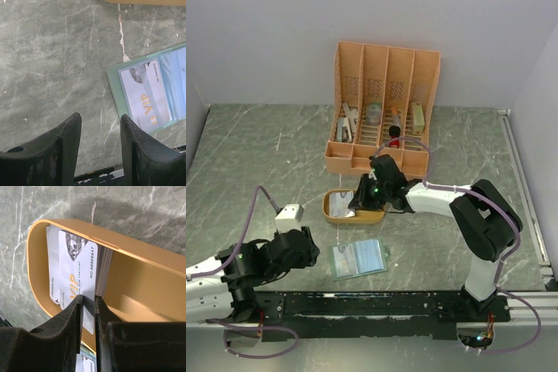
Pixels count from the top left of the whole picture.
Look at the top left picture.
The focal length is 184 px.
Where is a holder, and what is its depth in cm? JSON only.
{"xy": [166, 88], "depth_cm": 24.4}
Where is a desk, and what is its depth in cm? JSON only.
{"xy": [13, 56], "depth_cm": 18.9}
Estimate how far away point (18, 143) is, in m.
0.199
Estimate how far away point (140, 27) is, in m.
0.234
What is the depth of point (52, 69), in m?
0.203
